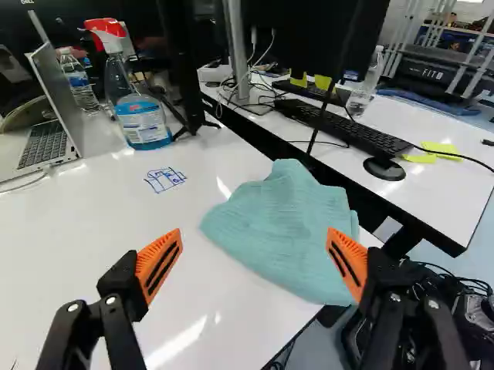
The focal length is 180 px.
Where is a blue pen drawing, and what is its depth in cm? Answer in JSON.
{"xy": [164, 179], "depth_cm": 40.9}
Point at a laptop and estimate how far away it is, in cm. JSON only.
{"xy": [50, 142], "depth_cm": 48.4}
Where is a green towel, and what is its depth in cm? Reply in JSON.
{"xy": [272, 225], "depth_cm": 29.8}
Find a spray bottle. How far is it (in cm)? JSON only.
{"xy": [140, 112], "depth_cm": 43.0}
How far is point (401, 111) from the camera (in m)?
0.688
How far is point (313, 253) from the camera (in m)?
0.251
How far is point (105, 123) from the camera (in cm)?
60.9
